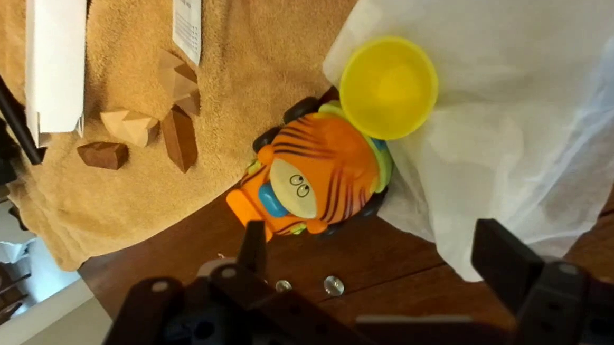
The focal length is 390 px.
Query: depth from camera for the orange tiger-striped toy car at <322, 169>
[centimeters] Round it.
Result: 25
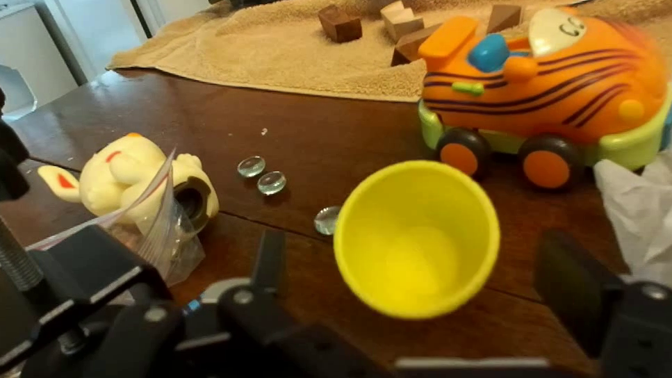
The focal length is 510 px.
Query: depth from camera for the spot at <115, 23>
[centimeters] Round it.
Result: 222
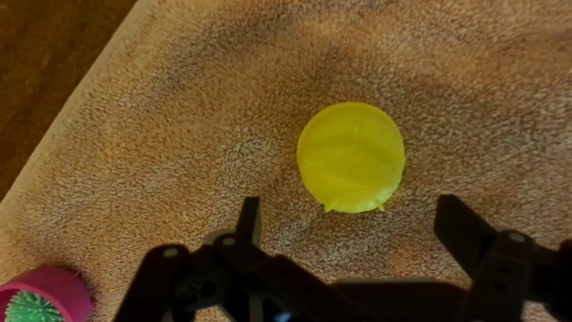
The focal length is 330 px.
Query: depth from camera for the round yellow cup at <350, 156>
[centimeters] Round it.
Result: 17
